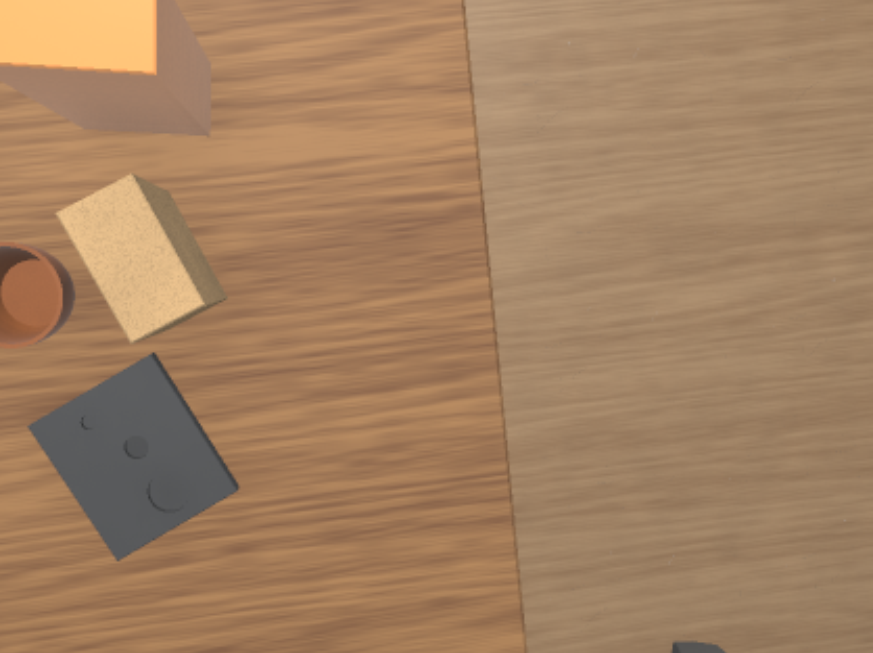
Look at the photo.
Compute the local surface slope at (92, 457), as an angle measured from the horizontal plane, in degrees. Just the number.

0

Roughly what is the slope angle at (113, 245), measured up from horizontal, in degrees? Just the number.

0

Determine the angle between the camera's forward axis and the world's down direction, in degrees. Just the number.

8

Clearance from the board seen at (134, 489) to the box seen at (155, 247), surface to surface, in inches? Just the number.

0.5

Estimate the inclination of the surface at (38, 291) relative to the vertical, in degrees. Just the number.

90

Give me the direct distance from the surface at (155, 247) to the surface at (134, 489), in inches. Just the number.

5.6

